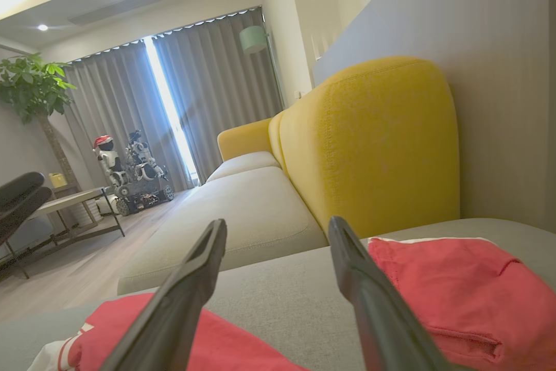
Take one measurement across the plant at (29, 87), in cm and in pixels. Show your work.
True span: about 65.2 cm
Endpoints: (16, 113), (44, 61)
Span in pixels = sqrt((44 - 16)^2 + (113 - 61)^2) = 59 px
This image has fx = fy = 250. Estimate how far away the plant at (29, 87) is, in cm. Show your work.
Depth = focal length * true span / span in pixels = 250 * 65.2 / 59 = 276.3 cm
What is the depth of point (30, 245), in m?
2.181
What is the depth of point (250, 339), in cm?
24.8
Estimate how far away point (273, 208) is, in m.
0.789
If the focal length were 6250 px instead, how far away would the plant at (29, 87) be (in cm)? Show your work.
Depth = focal length * true span / span in pixels = 6250 * 65.2 / 59 = 6906.8 cm
